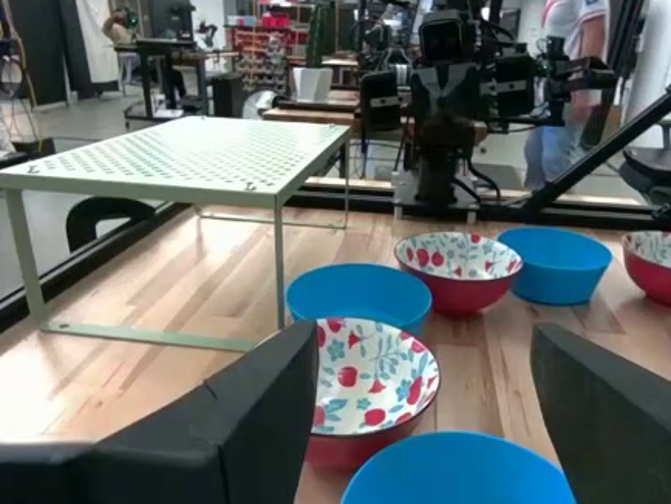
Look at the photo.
(1) Before approaching the floral bowl near (374, 379), how far must I move horizontally and vertically to be lined up?
Solution: Needs 2.1 centimeters left and 14.0 centimeters down to point at the floral bowl near (374, 379).
(2) what's the forward distance to the floral bowl near (374, 379) from the fingertips along the approach axis
Solution: 20.2 centimeters more.
